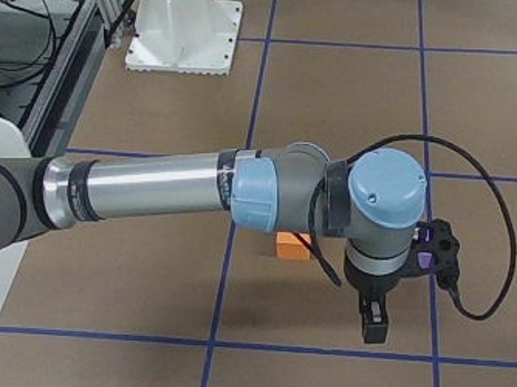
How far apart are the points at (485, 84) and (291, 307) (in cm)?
73.8
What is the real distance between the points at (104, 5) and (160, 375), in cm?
89.1
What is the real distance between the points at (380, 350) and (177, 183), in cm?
51.3
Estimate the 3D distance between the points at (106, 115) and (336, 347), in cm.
76.3
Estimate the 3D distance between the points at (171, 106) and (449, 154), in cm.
65.4
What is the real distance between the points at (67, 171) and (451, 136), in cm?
85.5
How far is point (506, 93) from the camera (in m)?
1.376
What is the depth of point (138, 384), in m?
0.980
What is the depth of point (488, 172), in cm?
124.5
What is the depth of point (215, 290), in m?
1.082
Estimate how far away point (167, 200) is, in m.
0.705
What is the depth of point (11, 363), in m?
0.999
